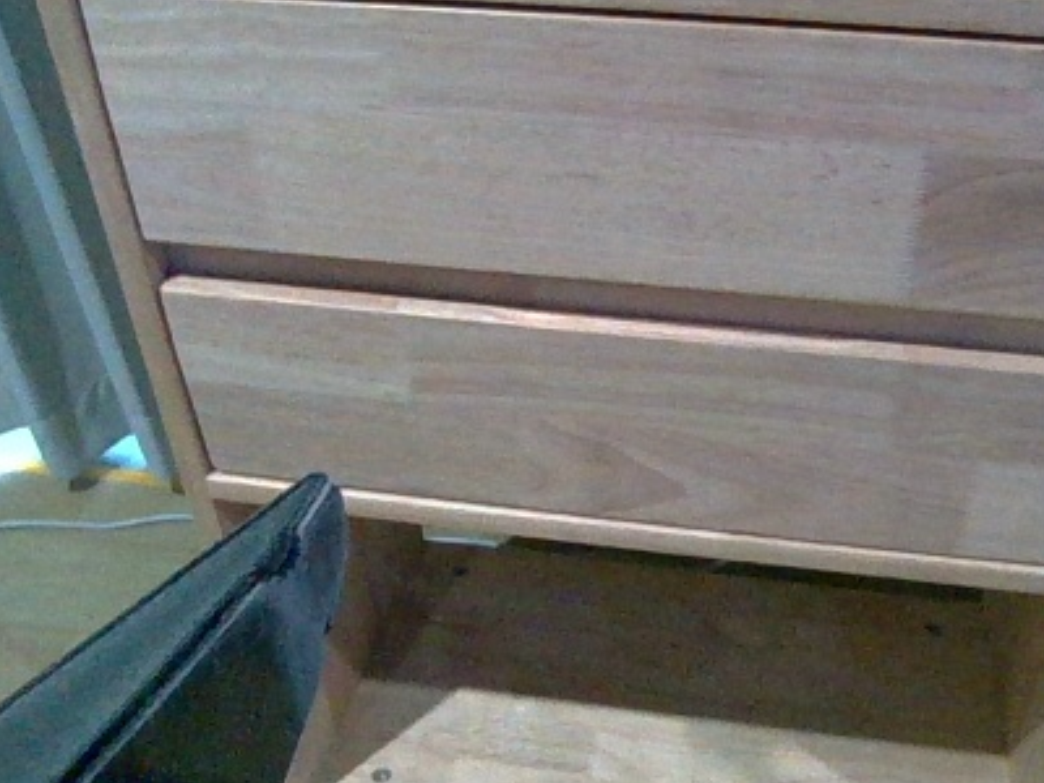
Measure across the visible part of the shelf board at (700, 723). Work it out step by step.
True size: about 54.4 cm
Endpoints: (364, 686), (1004, 757)
Size in pixels = sqrt((1004 - 364)^2 + (757 - 686)^2) = 644 px
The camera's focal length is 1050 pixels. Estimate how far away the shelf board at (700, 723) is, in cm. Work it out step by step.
Depth = focal length * true size / size in pixels = 1050 * 54.4 / 644 = 88.7 cm
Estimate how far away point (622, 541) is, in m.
0.582
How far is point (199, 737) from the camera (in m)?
0.076
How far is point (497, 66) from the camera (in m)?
0.446
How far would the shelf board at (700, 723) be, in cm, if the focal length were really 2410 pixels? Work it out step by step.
Depth = focal length * true size / size in pixels = 2410 * 54.4 / 644 = 203.6 cm
